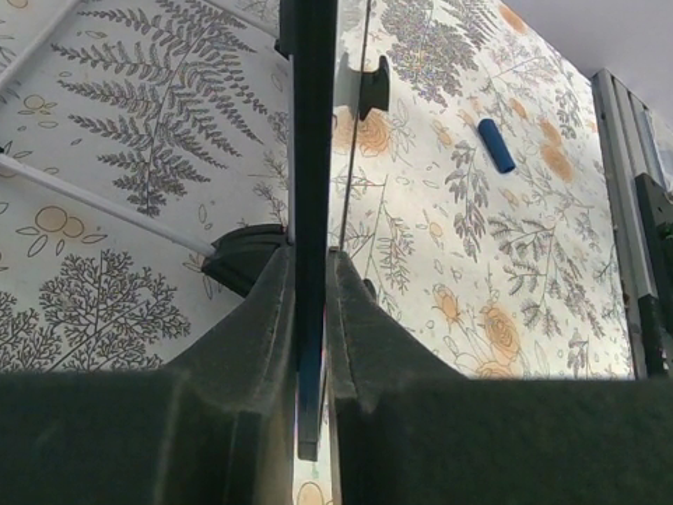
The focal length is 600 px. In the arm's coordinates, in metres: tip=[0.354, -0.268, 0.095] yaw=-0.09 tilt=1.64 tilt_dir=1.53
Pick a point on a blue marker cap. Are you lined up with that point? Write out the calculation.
Blue marker cap: at (487, 129)
Spot straight below the gripper: (174, 396)
Gap right in the picture ≈ 0.197 m
Gap up in the picture ≈ 0.257 m
Picture right, in the arm's axes = (cos(yaw), sin(yaw)) = (cos(-0.09), sin(-0.09)) = (0.996, -0.090)
Picture up, in the arm's axes = (-sin(yaw), cos(yaw)) = (0.090, 0.996)
Move = gap right × picture right + gap up × picture up = 0.197 × (0.996, -0.090) + 0.257 × (0.090, 0.996) = (0.219, 0.238) m
New position = tip + move = (0.354, -0.268) + (0.219, 0.238) = (0.573, -0.030) m
Distance to move = √(0.219² + 0.238²) = 0.323 m
Lined up (within 0.02 m)? 0.323 ≥ 0.02, so no
